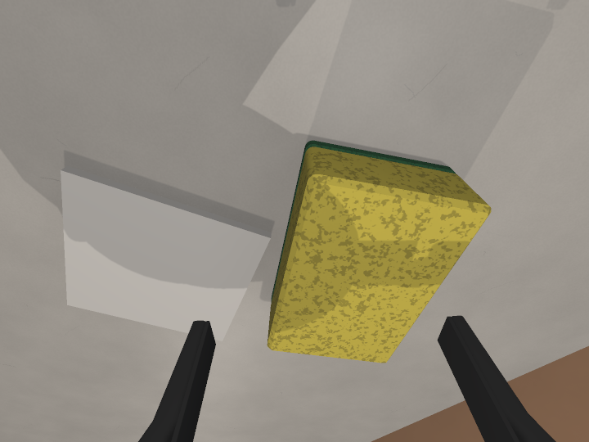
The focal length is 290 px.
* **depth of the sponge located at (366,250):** 106 millimeters
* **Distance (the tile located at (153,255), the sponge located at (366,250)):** 105 millimeters
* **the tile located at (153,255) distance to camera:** 147 millimeters
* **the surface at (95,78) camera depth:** 105 millimeters
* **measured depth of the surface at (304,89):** 106 millimeters
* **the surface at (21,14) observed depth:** 94 millimeters
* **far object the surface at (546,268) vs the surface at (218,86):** The surface at (546,268)
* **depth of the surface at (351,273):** 113 millimeters
